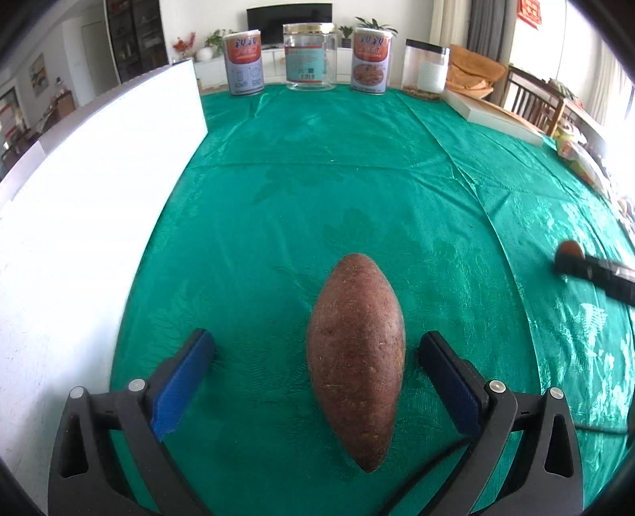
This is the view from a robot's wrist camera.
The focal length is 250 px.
From the camera's viewpoint, the closer of the sweet potato at pixel 356,394 and pixel 289,175 is the sweet potato at pixel 356,394.
Measured from the camera, pixel 503,192 is 19.3 cm away.
Out of pixel 243,74 and pixel 179,269, closest to the camera is pixel 179,269.
In the real scene, the sweet potato at pixel 356,394 and pixel 289,175 are separated by 16.7 cm, point to point.
Taking depth into account, pixel 207,108 and pixel 383,211 are 34.0 cm apart.
Pixel 207,108 is at a depth of 31.7 cm.
